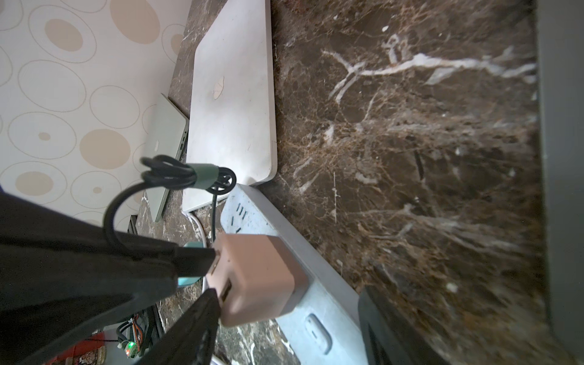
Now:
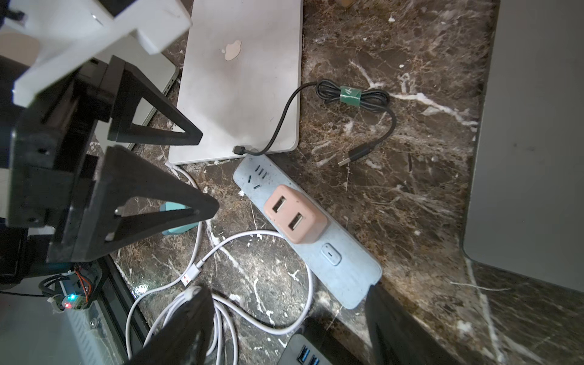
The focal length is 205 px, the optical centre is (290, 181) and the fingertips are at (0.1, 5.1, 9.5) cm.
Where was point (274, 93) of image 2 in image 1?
[249, 118]
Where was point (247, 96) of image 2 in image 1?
[229, 129]
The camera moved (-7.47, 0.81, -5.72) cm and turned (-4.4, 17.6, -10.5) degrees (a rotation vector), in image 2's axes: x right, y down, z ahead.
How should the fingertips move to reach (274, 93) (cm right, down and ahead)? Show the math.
In image 1: (249, 118)
Lens distortion: small
Corrected for the turn = (249, 118) rotated by (4.4, -17.6, 10.5) degrees = (191, 78)
Disparity in x = 191 - 274 = -83 px
Pixels from centre = 191 - 290 = -99 px
Depth = (focal length · move right - pixels from centre · move ahead) / disparity = (205 · (-7.47) - (-99) · (-5.72)) / (-83) = (-1531.35 - 566.28) / (-83) = -2097.63 / (-83) = 25.3 cm
Right of the camera ≈ -2.0 cm
Down from the camera ≈ -10.1 cm
From the fingertips = (right, down, depth) - fingertips = (-2.0, -10.1, 25.3) - (0.1, 5.1, 9.5) = (-2.1, -15.2, 15.8) cm
Would the fingertips close on that exact spot? no
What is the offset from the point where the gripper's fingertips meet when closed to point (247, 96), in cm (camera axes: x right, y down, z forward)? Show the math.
In image 1: (229, 129)
Lens distortion: small
Corrected for the turn = (229, 129) rotated by (4.4, -17.6, 10.5) degrees = (163, 84)
Disparity in x = 163 - 247 = -84 px
Pixels from centre = 163 - 290 = -127 px
Depth = (focal length · move right - pixels from centre · move ahead) / disparity = (205 · (-7.47) - (-127) · (-5.72)) / (-84) = (-1531.35 - 726.44) / (-84) = -2257.79 / (-84) = 26.9 cm
Right of the camera ≈ -5.7 cm
Down from the camera ≈ -10.3 cm
From the fingertips = (right, down, depth) - fingertips = (-5.7, -10.3, 26.9) - (0.1, 5.1, 9.5) = (-5.8, -15.4, 17.4) cm
Would the fingertips close on that exact spot? no
